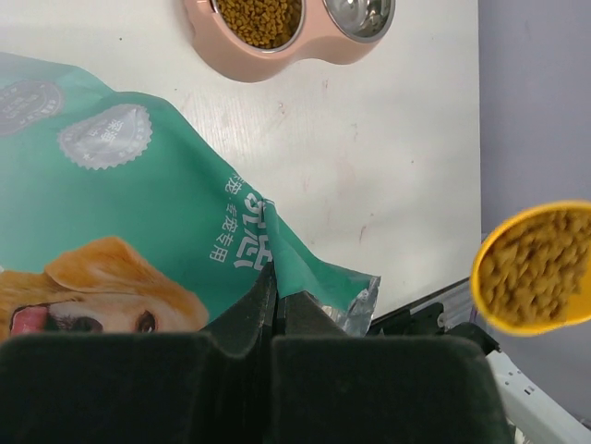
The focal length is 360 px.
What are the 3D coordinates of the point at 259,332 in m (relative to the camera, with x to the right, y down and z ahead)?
(-0.009, 0.024, 0.081)

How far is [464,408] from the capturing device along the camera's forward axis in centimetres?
3.0

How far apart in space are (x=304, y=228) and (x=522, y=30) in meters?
0.57

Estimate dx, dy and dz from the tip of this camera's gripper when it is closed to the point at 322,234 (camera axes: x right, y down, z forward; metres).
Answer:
(0.044, -0.007, 0.398)

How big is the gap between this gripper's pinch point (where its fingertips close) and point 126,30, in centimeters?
36.4

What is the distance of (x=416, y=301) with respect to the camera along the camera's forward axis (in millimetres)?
687

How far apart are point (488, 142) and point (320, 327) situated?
32.24 inches

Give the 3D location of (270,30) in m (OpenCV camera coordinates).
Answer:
(-0.033, -0.234, 0.431)

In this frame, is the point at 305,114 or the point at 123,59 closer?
the point at 123,59

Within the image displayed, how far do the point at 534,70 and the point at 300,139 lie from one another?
1.635 feet

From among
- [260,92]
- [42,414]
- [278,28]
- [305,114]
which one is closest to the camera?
[42,414]

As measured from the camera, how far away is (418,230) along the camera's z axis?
0.67 meters

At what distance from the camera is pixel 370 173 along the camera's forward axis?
0.59 metres

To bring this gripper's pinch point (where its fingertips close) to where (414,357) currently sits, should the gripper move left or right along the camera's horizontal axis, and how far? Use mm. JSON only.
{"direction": "right", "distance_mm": 17}

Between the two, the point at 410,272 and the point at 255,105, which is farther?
the point at 410,272

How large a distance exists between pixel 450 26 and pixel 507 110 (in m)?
0.21

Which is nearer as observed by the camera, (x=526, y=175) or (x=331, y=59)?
(x=331, y=59)

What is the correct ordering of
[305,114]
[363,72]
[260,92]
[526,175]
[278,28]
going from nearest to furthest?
[278,28]
[260,92]
[305,114]
[363,72]
[526,175]

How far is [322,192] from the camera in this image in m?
0.54

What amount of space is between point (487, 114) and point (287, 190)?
1.702 feet

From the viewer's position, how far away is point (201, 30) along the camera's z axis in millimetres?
392

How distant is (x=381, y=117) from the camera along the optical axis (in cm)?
58.8

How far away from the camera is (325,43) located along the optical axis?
471 millimetres

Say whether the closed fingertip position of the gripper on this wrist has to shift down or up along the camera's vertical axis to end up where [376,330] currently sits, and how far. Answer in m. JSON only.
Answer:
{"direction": "down", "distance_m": 0.162}

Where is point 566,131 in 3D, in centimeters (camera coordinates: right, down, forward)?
(49.0, -17.2, 65.2)

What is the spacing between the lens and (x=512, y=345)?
0.83 m

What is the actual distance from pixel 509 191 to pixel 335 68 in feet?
1.58
